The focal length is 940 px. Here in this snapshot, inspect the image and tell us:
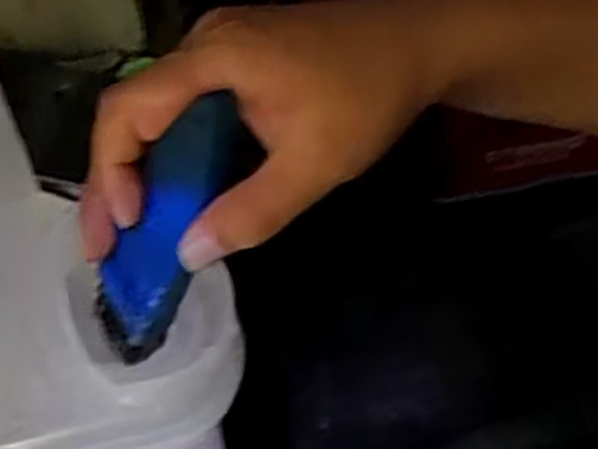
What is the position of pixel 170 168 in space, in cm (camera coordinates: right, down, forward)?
(-4.7, -2.0, 33.7)

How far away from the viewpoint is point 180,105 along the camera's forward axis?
32.5 cm

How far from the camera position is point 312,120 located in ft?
1.09

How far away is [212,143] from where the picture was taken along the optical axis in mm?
326

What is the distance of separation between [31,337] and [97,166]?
69 millimetres

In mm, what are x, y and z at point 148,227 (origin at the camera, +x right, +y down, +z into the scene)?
(-57, 1, 352)

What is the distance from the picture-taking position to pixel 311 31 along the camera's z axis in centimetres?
34.0

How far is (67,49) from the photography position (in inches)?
21.21

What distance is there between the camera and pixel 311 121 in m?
0.33

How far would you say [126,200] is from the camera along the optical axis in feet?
1.13

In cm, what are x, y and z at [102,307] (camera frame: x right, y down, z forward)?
(-8.5, 3.5, 39.5)

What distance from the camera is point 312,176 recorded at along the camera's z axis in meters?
0.34

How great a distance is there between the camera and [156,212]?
34.7cm
